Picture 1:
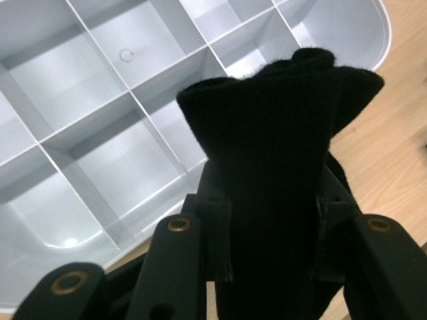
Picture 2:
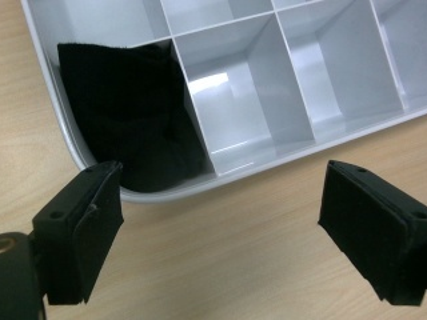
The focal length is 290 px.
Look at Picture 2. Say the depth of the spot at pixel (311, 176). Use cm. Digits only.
23.1
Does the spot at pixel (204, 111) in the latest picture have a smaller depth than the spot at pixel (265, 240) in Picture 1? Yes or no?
No.
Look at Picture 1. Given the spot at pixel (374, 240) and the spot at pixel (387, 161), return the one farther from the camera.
spot at pixel (387, 161)
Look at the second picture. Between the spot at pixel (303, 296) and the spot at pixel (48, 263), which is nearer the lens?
spot at pixel (48, 263)
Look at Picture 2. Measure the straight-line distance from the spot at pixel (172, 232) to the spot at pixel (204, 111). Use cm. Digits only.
9.0
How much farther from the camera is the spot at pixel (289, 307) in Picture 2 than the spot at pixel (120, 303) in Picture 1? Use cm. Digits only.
16.0
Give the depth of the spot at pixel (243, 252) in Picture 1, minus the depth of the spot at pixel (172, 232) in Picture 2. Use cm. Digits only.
-11.7
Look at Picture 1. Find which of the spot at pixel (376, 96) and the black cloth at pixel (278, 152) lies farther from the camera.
spot at pixel (376, 96)
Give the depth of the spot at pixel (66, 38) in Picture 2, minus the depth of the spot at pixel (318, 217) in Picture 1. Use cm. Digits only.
9.8
